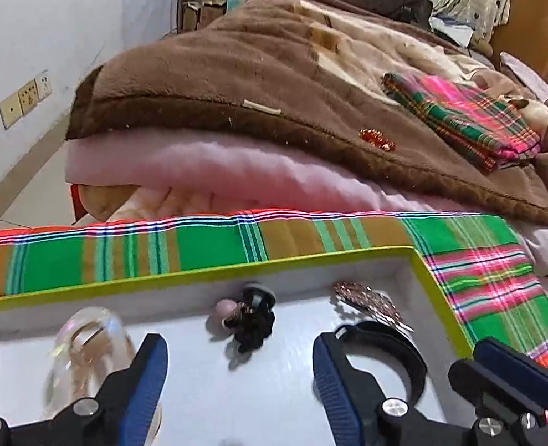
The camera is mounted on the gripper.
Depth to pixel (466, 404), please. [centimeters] 16.3 centimeters.
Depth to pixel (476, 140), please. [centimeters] 49.5 centimeters.
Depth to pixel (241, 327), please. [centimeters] 17.7 centimeters.
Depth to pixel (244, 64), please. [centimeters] 39.9 centimeters.
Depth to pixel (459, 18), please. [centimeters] 184.5 centimeters.
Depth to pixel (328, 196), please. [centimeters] 35.8 centimeters.
